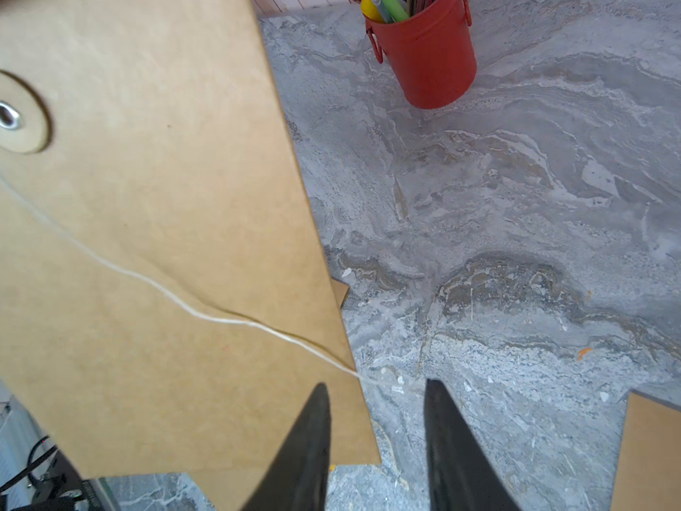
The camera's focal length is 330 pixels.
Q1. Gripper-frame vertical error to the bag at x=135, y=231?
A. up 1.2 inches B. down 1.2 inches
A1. A

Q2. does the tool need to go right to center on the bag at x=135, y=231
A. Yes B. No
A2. B

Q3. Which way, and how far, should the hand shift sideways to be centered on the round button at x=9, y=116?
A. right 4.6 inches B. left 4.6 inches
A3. B

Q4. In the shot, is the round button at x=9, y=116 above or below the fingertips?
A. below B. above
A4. B

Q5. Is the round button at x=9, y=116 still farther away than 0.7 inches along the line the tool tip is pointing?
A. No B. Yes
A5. B

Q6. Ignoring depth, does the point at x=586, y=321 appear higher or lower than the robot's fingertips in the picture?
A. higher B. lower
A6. A

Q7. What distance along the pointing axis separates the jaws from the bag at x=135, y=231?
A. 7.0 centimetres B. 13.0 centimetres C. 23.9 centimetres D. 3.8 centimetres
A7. D

